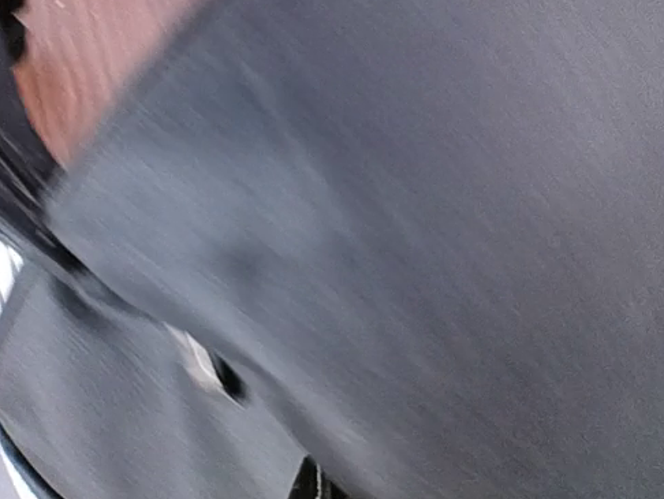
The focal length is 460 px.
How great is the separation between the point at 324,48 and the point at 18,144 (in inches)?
2.97

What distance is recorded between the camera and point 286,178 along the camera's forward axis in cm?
6.6

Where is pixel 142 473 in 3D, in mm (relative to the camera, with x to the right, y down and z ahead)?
(-59, 71, 126)

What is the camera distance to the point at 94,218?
0.081m

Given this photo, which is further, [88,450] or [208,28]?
[88,450]

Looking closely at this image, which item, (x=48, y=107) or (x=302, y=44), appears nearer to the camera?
(x=302, y=44)

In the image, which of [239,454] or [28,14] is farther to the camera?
[28,14]

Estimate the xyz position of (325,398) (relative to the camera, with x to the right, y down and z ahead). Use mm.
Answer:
(-1, 22, 65)

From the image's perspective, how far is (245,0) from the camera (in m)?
0.069

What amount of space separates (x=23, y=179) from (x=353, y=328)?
83mm

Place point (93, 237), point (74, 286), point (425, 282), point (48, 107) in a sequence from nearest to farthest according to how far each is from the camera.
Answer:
point (425, 282) → point (93, 237) → point (74, 286) → point (48, 107)

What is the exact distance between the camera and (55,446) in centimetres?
12.9

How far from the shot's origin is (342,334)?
64mm

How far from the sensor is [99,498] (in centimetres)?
13.0

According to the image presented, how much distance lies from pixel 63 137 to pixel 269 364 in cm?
28.8

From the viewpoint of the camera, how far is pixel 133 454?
0.411 ft

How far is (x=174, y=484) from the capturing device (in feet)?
0.410

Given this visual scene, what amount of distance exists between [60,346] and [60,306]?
0.041ft

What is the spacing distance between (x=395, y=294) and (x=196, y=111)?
43mm

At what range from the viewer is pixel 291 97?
66 mm

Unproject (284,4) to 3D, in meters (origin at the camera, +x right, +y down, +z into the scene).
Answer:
(-0.007, -0.039, 0.066)

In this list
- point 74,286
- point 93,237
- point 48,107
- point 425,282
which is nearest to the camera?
point 425,282
